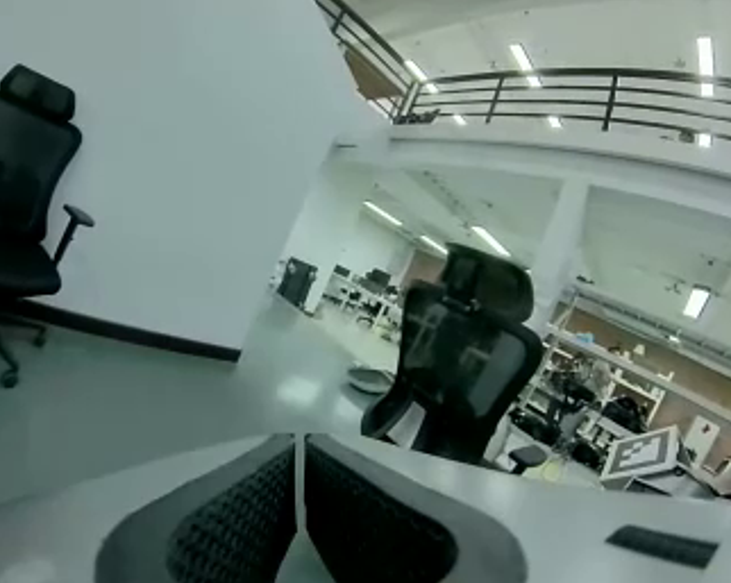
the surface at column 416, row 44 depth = 605.9 centimeters
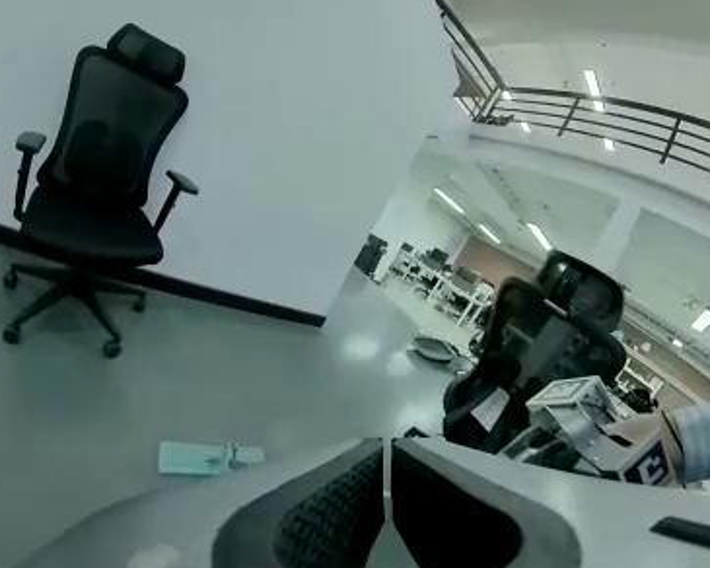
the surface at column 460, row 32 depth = 302.0 centimeters
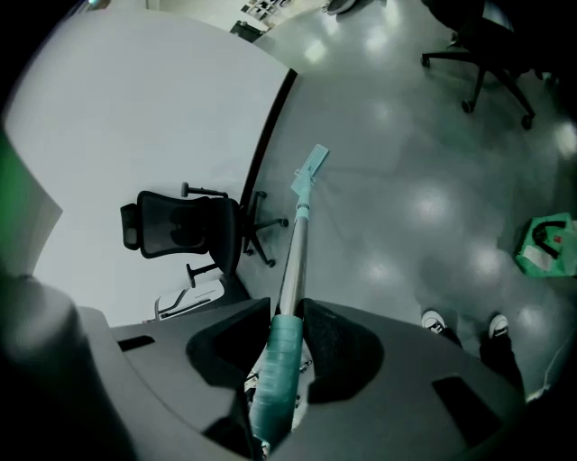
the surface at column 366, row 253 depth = 66.5 centimeters
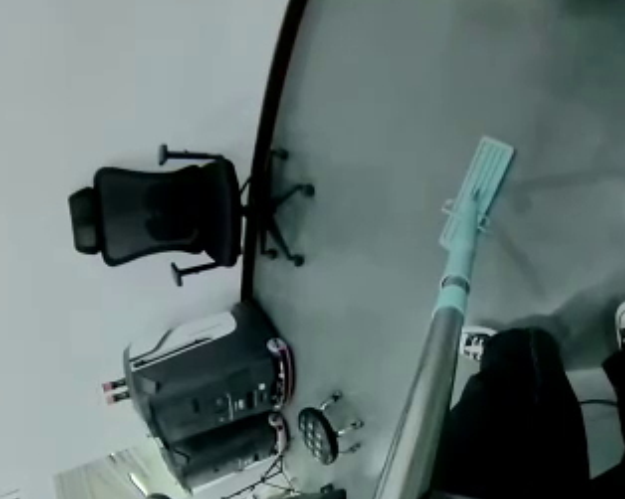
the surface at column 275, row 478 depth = 241.5 centimeters
